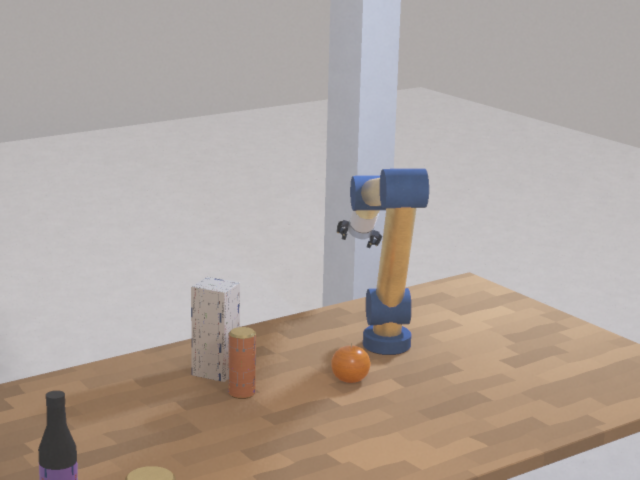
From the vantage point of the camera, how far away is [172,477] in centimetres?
230.6

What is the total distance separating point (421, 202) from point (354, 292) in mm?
1893

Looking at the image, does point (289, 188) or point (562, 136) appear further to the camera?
point (562, 136)

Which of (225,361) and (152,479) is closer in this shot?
(152,479)

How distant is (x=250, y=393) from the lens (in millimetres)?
2691

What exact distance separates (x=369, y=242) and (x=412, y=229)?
1.708ft

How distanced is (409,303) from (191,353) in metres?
0.476

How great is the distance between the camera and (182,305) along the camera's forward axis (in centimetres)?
503.3

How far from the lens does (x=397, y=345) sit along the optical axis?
2912 millimetres

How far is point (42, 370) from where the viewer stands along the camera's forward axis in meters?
4.445

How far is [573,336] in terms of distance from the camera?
304.6cm

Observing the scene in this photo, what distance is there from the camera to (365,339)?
9.634 feet

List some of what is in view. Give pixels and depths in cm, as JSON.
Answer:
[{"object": "can", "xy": [242, 362], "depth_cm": 266.3}, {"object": "box", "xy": [213, 326], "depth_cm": 273.9}]

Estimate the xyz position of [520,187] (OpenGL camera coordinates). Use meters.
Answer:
(0.973, 0.255, -6.660)

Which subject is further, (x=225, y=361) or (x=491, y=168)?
(x=491, y=168)

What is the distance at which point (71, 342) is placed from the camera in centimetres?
467.4

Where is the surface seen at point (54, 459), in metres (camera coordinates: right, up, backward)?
(-0.415, -0.343, -2.147)

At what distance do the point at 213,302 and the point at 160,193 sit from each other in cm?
374.5
